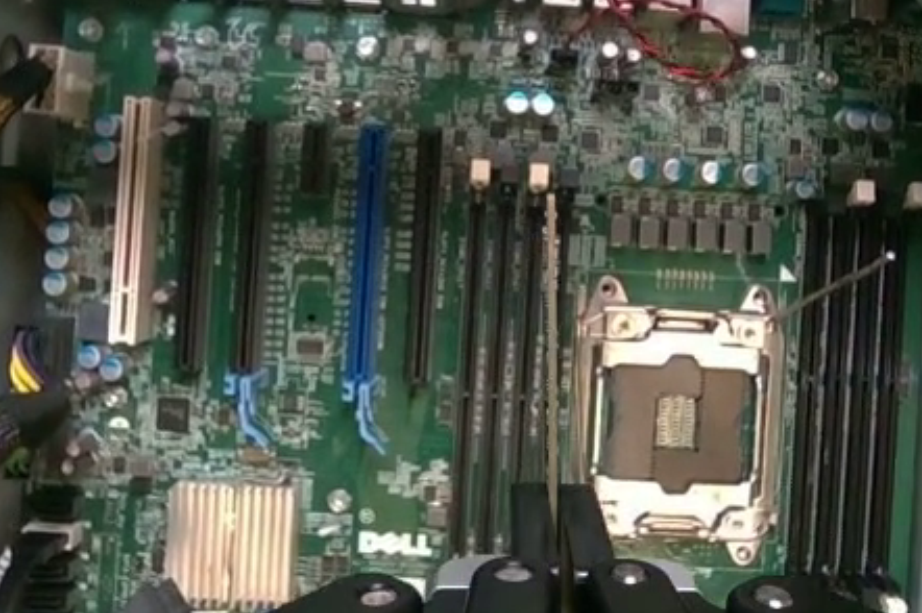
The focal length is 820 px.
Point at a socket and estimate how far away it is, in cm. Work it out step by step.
Location: (678, 415)
Endpoints: (580, 417), (780, 423)
Span in pixels = √((780 − 580)² + (423 − 417)²) = 200 px
True span ≈ 7.4 cm
Depth = focal length × true span / span in pixels = 820 × 7.4 / 200 = 30.3 cm
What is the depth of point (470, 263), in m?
0.299
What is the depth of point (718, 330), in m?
0.301
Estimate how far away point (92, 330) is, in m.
0.291
